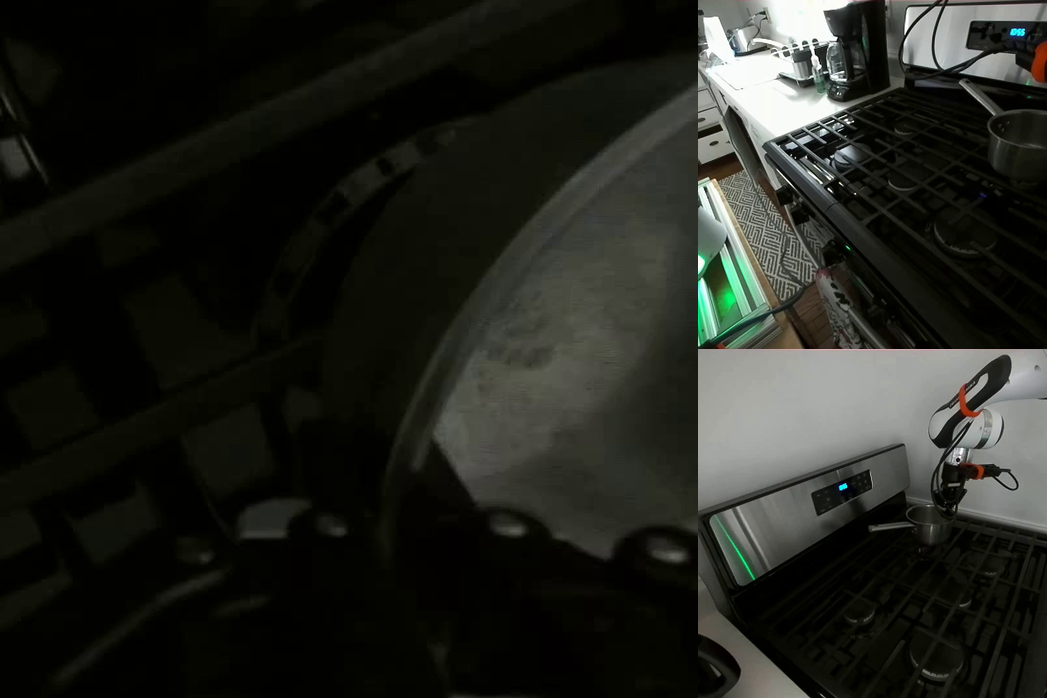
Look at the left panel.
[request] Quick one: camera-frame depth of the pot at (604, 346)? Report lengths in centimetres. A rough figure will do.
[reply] The estimated depth of the pot at (604, 346) from the camera is 23 cm.
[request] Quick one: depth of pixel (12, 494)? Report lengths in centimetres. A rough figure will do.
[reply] The estimated depth of pixel (12, 494) from the camera is 20 cm.
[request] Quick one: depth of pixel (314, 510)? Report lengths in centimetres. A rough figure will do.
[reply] The estimated depth of pixel (314, 510) from the camera is 13 cm.
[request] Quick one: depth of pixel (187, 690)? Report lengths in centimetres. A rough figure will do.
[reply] The estimated depth of pixel (187, 690) from the camera is 12 cm.
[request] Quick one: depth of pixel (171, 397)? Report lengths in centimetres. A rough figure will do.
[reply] The estimated depth of pixel (171, 397) from the camera is 20 cm.
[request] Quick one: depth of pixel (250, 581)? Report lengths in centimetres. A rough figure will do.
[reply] The estimated depth of pixel (250, 581) from the camera is 12 cm.
